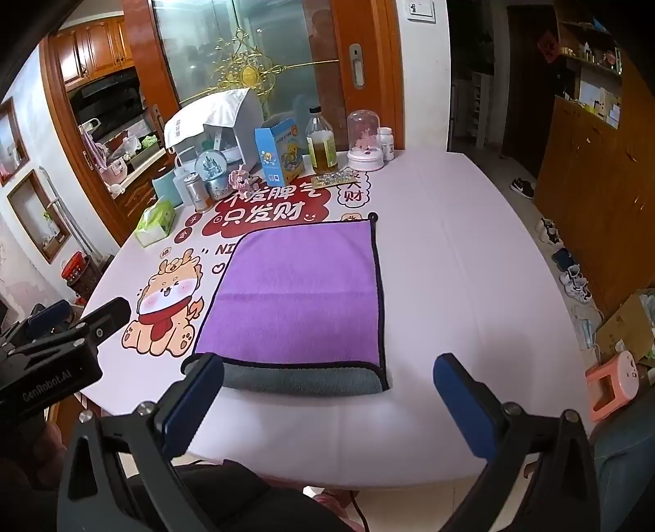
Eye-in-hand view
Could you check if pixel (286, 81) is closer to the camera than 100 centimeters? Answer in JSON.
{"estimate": true}
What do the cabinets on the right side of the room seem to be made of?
Wood
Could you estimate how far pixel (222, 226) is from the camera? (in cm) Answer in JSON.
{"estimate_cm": 58.0}
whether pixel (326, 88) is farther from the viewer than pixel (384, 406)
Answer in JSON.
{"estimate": true}
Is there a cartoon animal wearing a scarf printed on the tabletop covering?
Yes, there is.
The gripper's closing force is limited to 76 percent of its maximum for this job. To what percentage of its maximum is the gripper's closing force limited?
76 percent
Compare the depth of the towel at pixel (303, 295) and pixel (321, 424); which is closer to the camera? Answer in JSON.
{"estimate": "pixel (321, 424)"}
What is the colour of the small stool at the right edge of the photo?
Pink
